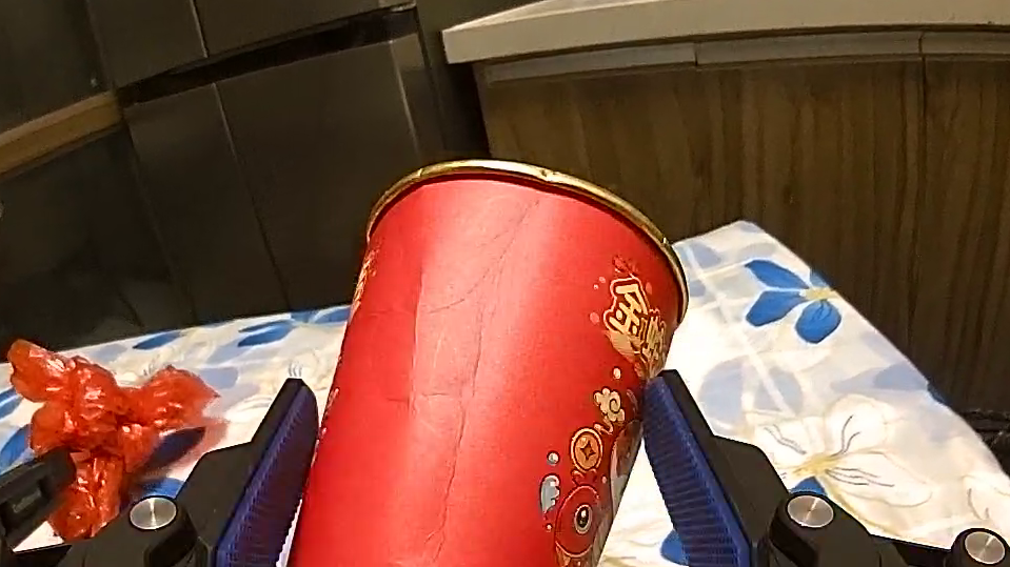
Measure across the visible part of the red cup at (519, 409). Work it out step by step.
True span ~ 5.7 cm
Edges: (340, 353), (639, 447)
Span in the image = sqrt((639 - 340)**2 + (447 - 353)**2) = 313 px
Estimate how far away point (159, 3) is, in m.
0.943
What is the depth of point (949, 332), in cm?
72.1
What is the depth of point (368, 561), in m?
0.085
